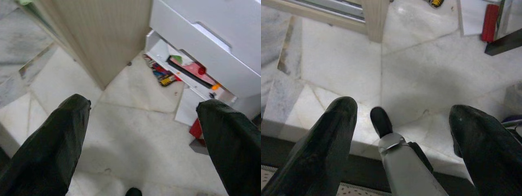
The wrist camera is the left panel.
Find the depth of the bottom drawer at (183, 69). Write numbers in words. six hundred eighty-nine millimetres
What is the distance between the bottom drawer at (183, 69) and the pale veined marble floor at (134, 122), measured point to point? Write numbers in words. three hundred four millimetres
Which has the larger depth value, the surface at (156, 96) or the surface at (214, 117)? the surface at (156, 96)
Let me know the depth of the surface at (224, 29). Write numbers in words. three hundred eighty-one millimetres
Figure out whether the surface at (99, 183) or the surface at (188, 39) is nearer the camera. the surface at (188, 39)
